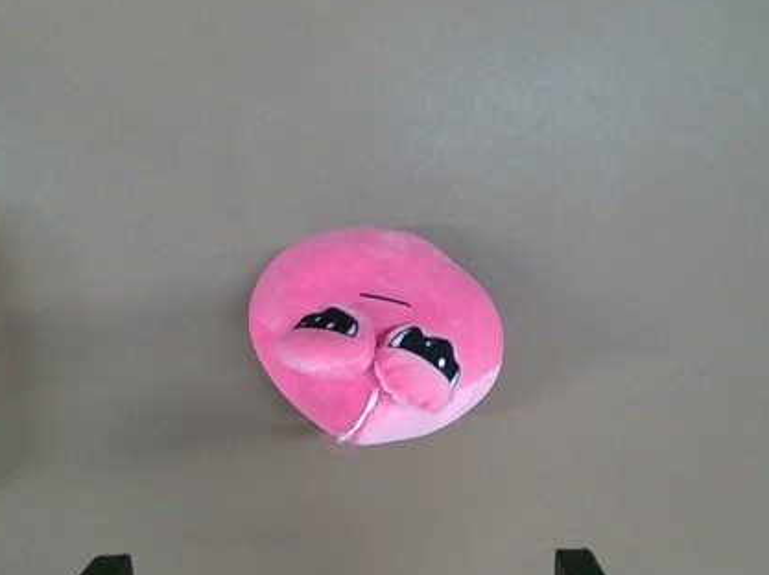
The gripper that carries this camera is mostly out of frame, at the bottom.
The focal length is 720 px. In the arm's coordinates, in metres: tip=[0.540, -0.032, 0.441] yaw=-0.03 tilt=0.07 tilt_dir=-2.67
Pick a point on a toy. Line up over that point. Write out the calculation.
Toy: at (375, 336)
Going straight down, the gripper lands at: (399, 335)
Gap right in the picture ≈ -0.015 m
Gap up in the picture ≈ -0.002 m
Picture right, in the arm's axes = (cos(yaw), sin(yaw)) = (cos(-0.03), sin(-0.03)) = (1.000, -0.030)
Picture up, in the arm's axes = (-sin(yaw), cos(yaw)) = (0.030, 1.000)
Move = gap right × picture right + gap up × picture up = -0.015 × (1.000, -0.030) + (-0.002) × (0.030, 1.000) = (-0.015, -0.002) m
Target = tip + move = (0.540, -0.032) + (-0.015, -0.002) = (0.525, -0.034) m
Length of the move = √((-0.015)² + (-0.002)²) = 0.015 m
Lined up before the move (within 0.02 m)? 0.015 < 0.02, so yes
